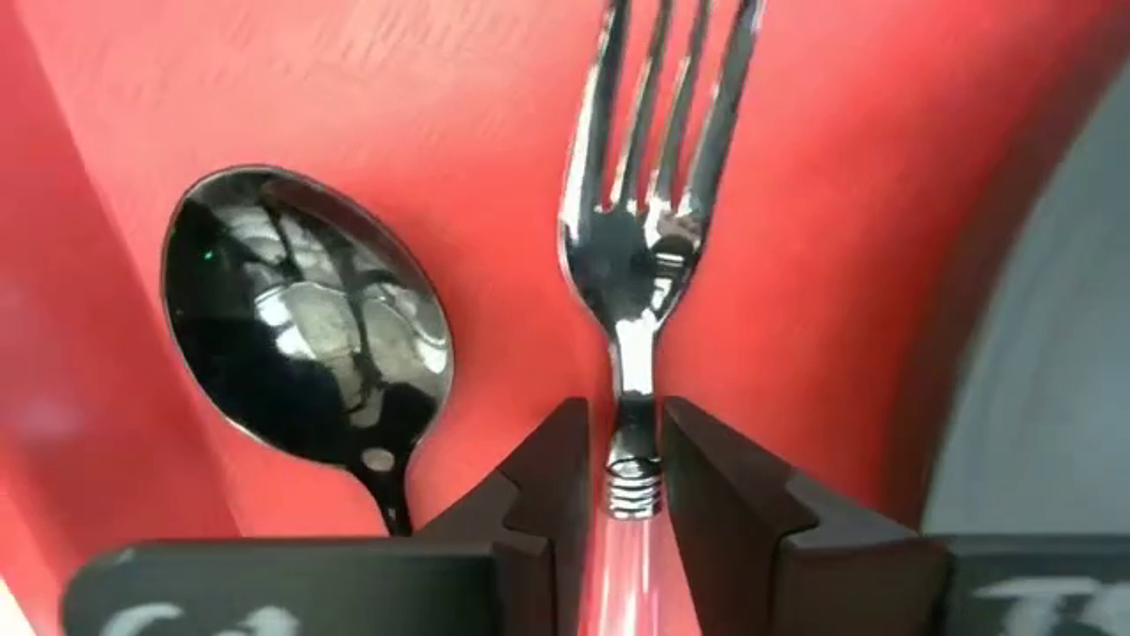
grip width for the spoon: 46 mm.
measured distance the fork seen at (x=640, y=265) to the spoon seen at (x=311, y=336): 53 mm.
